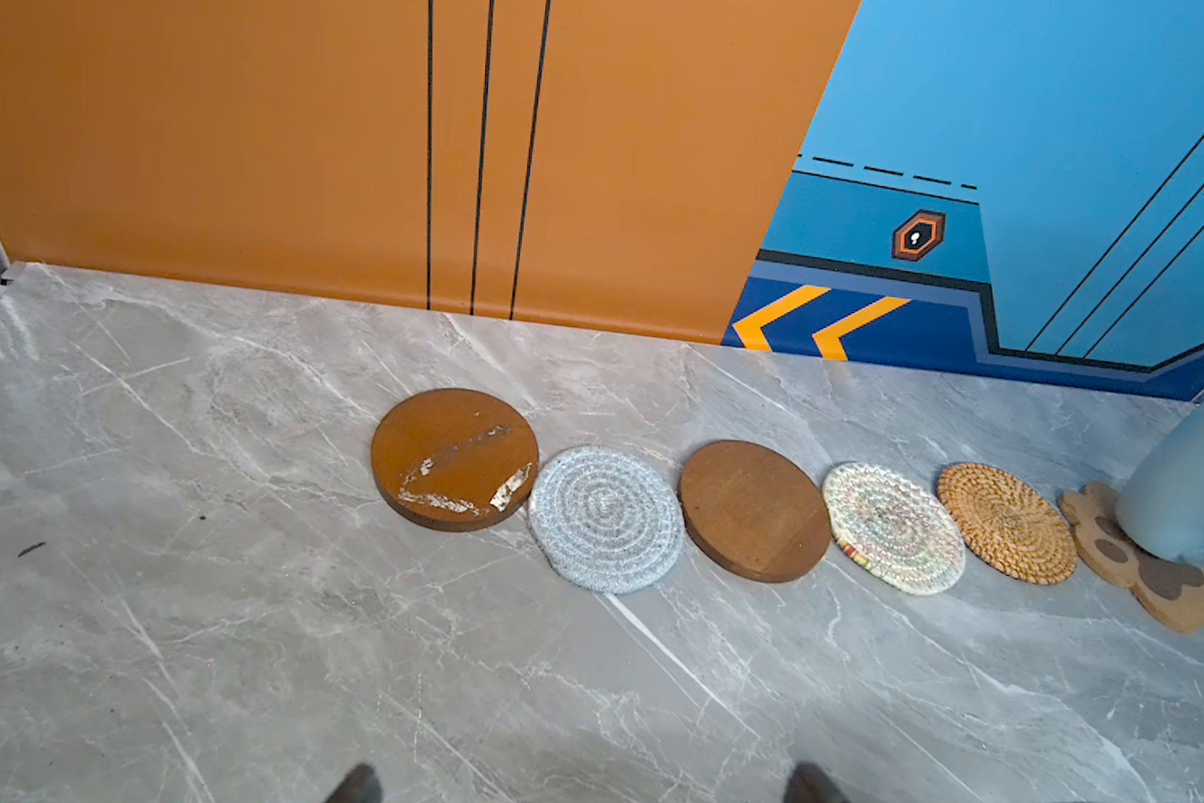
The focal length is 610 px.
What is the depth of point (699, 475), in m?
0.434
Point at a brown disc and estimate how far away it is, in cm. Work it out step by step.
Position in the image: (452, 444)
Endpoints: (371, 459), (538, 459)
Size in pixels = 538 - 371 = 167 px
True size ≈ 10.6 cm
Distance = focal length * true size / size in pixels = 610 * 10.6 / 167 = 38.7 cm
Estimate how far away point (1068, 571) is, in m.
0.454
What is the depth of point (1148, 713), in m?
0.394
